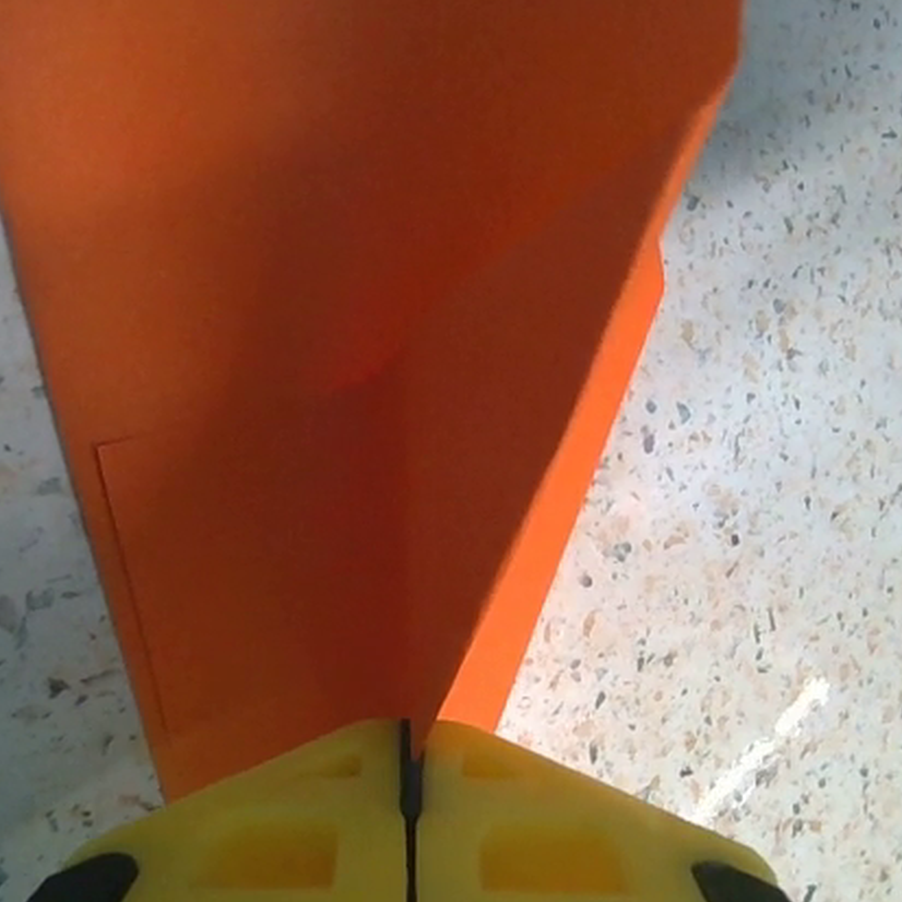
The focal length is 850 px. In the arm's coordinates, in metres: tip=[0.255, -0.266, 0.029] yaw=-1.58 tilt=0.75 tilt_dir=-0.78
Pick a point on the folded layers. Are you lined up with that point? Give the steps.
Folded layers: at (337, 258)
Spot straight below the gripper: (348, 731)
Offset right in the image ≈ -0.001 m
Offset up in the image ≈ 0.059 m
Image right, in the arm's axes = (cos(yaw), sin(yaw)) = (cos(-1.58), sin(-1.58)) = (-0.009, -1.000)
Image up, in the arm's axes = (-sin(yaw), cos(yaw)) = (1.000, -0.009)
Move = offset right * image right + offset up * image up = -0.001 * (-0.009, -1.000) + 0.059 * (1.000, -0.009) = (0.059, 0.000) m
Target = tip + move = (0.255, -0.266) + (0.059, 0.000) = (0.314, -0.266) m
Distance to move = sqrt(0.059^2 + 0.000^2) = 0.059 m
Lined up (within 0.02 m)? 0.059 >= 0.02, so no
